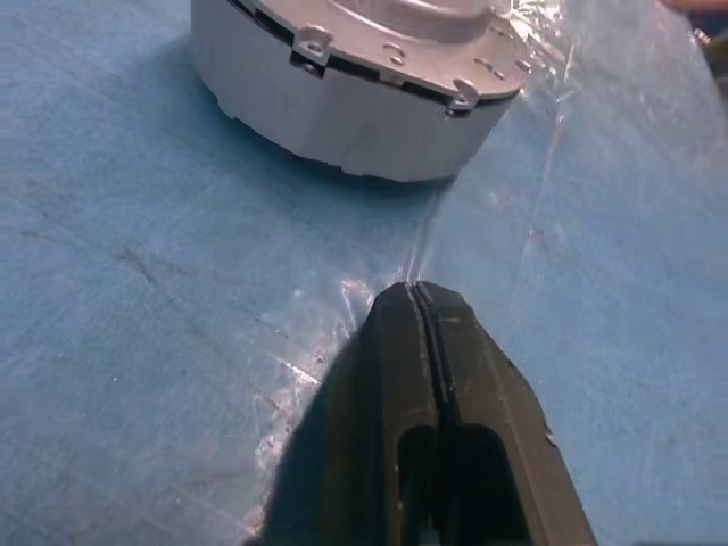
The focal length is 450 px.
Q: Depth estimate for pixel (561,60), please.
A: Roughly 23.5 centimeters.
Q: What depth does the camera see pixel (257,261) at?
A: I'd say 9.5 centimeters.
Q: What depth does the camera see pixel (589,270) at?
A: Roughly 13.9 centimeters.
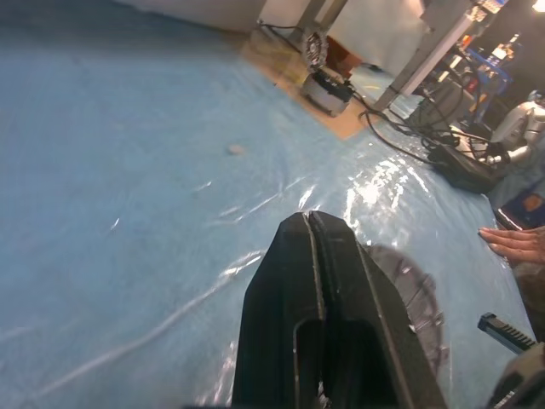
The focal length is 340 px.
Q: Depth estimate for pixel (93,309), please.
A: Roughly 15.5 centimeters.
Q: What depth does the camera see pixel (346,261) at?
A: I'd say 7.1 centimeters.
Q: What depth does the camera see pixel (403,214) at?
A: Roughly 45.0 centimeters.
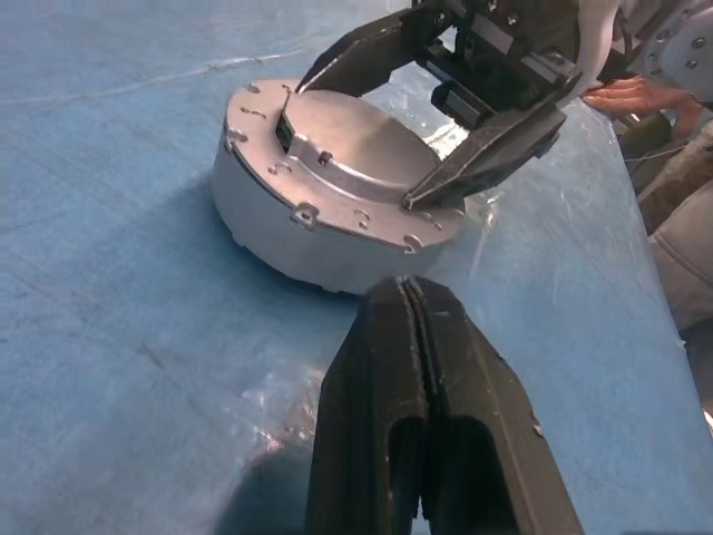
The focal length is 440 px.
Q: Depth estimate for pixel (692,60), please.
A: Roughly 23.4 centimeters.
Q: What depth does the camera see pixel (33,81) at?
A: I'd say 17.0 centimeters.
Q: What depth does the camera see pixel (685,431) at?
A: Roughly 19.0 centimeters.
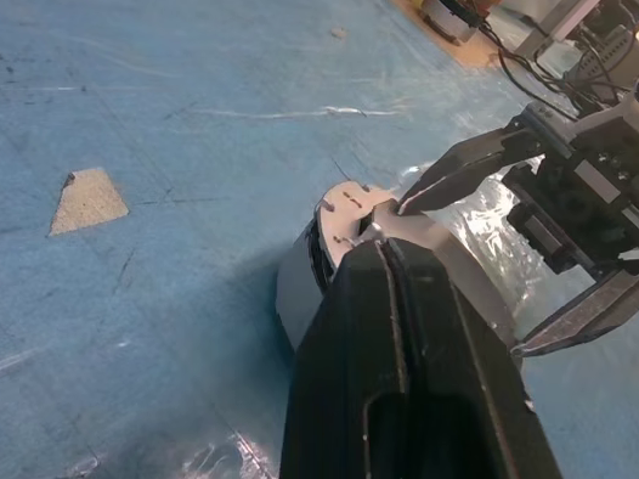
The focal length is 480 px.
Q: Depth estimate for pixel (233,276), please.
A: Roughly 18.2 centimeters.
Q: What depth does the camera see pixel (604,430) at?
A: I'd say 25.3 centimeters.
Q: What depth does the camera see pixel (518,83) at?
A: Roughly 70.4 centimeters.
